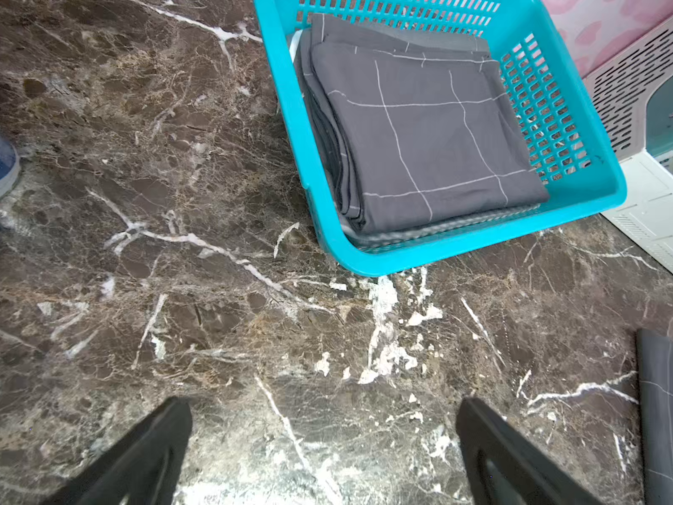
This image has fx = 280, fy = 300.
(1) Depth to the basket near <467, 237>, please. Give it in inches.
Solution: That's 8.3 inches.
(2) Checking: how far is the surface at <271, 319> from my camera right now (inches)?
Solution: I'd say 9.8 inches.
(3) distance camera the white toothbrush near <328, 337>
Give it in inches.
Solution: This photo doesn't show any white toothbrush.
